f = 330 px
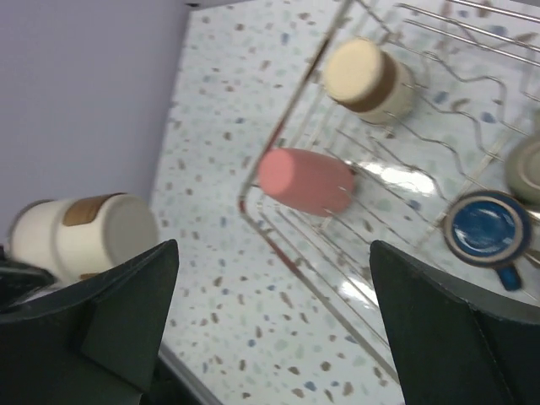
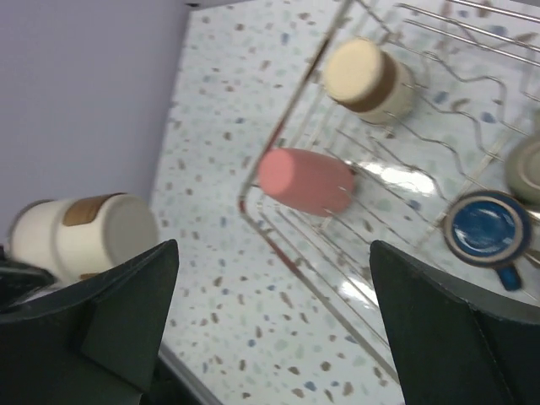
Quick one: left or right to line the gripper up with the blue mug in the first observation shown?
right
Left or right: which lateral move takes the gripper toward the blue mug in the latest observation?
right
